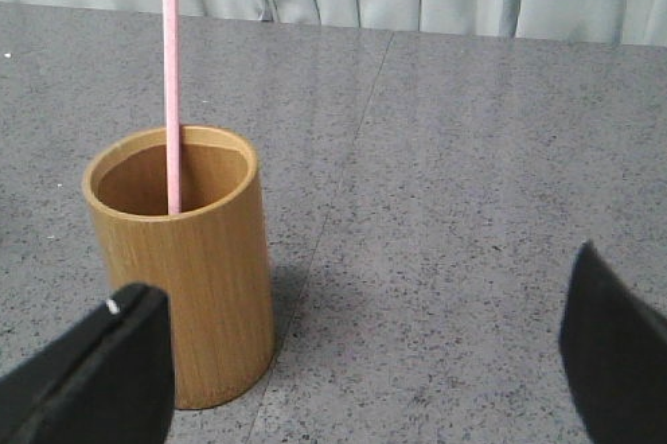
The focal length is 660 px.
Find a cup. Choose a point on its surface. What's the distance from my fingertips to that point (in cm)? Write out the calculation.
Where the fingertips would meet: at (366, 326), depth: about 11.7 cm
Cup: at (202, 253), depth: about 30.3 cm
Forward = object depth - fingertip depth = 30.3 - 11.7 = 18.6 cm
Right of the fingertips: about -7.0 cm
Down from the fingertips: about 1.8 cm
Distance = sqrt(forward^2 + right^2 + down^2) = sqrt(18.6^2 + (-7.0)^2 + 1.8^2) = 20.0 cm
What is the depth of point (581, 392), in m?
0.107
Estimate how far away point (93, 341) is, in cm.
9.2
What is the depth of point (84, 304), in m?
0.421
